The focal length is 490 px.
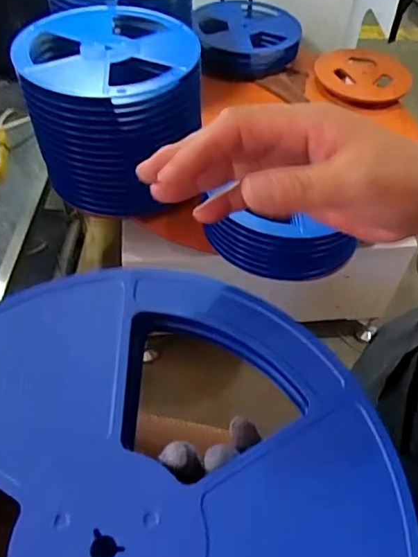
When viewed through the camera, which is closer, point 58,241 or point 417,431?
point 417,431

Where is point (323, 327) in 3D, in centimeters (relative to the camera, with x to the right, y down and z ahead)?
(34.2, 14.6, 142.7)

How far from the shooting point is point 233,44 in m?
1.374

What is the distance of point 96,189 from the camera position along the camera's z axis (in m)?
0.968

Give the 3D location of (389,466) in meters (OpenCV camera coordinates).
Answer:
(0.101, 0.105, 0.263)

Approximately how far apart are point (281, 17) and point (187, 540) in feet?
5.047

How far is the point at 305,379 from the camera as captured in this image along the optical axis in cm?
28.6

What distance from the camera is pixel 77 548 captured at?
25.9 cm

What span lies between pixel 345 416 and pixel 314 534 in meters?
0.065

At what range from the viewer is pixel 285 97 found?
139.0 centimetres

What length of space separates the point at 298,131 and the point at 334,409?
6.09 inches

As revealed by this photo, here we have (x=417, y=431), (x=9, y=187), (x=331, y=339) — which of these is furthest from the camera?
(x=331, y=339)

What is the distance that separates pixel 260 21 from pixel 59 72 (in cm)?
81.6

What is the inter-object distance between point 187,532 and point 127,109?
0.732 meters

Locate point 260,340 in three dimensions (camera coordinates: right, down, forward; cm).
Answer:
(3.3, 3.9, 30.3)

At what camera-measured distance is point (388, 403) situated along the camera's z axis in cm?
39.5

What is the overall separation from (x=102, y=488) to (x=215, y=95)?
51.21 inches

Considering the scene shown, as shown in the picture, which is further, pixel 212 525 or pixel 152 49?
pixel 152 49

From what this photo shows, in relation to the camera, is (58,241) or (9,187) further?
(58,241)

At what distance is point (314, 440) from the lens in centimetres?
27.1

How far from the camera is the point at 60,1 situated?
1109 millimetres

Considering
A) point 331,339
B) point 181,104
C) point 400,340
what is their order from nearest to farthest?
1. point 400,340
2. point 181,104
3. point 331,339

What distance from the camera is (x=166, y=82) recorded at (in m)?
0.851
